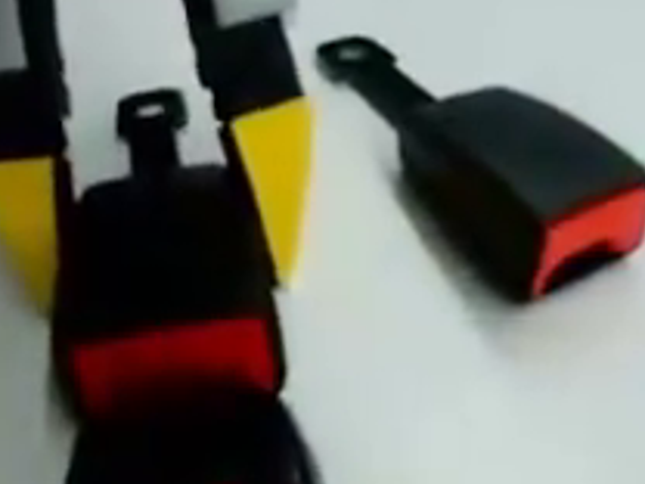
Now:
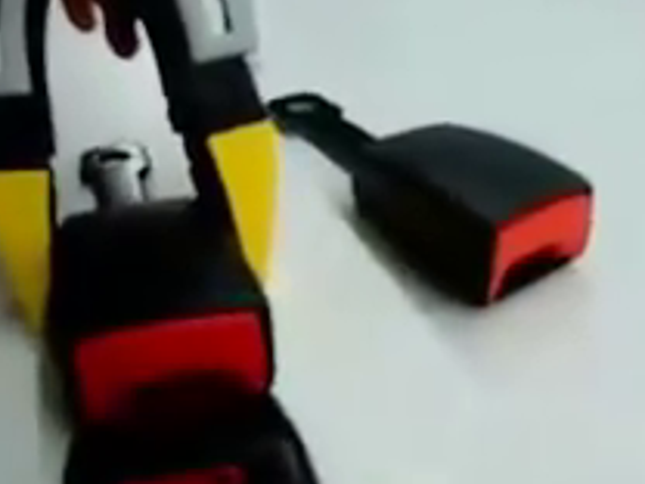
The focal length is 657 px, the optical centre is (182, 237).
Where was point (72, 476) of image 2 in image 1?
[73, 480]
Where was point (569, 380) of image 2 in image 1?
[606, 396]
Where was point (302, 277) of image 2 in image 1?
[337, 253]
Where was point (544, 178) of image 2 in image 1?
[602, 166]
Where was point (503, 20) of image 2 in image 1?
out of view
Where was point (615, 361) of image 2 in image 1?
out of view
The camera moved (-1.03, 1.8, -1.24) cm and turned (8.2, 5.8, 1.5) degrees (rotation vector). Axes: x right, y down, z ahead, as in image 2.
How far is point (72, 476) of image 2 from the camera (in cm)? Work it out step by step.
In image 1: (73, 480)
Lens distortion: too large to triangulate
Depth by eye ≈ 12.1 cm
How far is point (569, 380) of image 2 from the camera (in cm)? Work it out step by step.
In image 1: (606, 396)
Lens distortion: too large to triangulate
Depth by eye ≈ 14.8 cm
